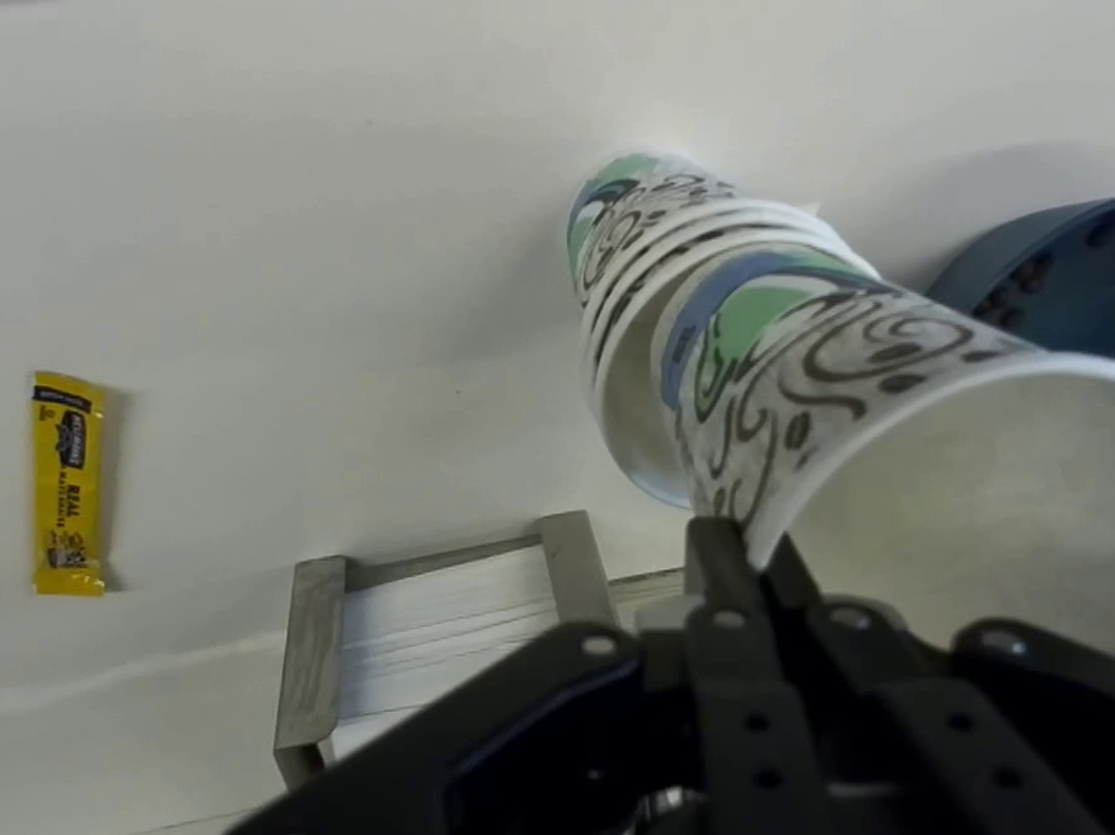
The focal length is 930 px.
Prompt: Tap the yellow packet @ (66, 402) on its right side, camera view. Does the yellow packet @ (66, 402) end up farther or closer, relative to the large cup @ (977, 468)?
Response: farther

Prompt: To correct an aim that landed on the large cup @ (977, 468) when the yellow packet @ (66, 402) was the target, which way in the image should it move, left or right?
Response: left

